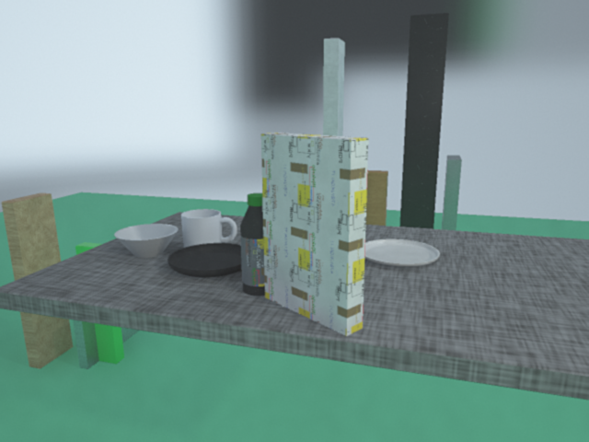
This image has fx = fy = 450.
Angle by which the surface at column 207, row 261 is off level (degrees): 0 deg
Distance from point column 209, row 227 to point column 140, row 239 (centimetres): 12.3 centimetres
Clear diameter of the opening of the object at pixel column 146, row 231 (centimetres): 10.3 centimetres
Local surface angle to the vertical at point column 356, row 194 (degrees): 0 deg
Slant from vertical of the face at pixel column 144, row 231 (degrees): 36 deg
